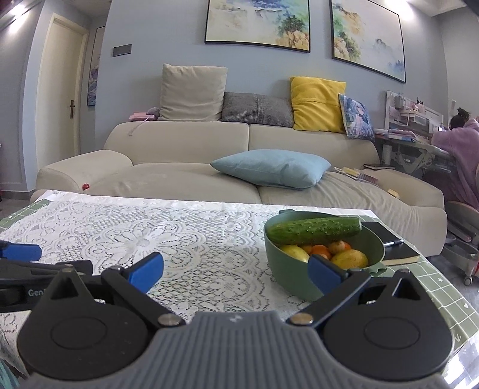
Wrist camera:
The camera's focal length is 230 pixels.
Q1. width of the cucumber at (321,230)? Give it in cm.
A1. 3.9 centimetres

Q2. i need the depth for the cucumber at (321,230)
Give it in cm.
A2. 32.3 centimetres

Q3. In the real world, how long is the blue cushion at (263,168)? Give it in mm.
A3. 480 millimetres

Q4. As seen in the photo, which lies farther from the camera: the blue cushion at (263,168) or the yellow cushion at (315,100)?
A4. the yellow cushion

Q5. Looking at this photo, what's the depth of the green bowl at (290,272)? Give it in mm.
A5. 273 millimetres

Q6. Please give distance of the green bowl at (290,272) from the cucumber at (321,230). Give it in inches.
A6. 3.6 inches

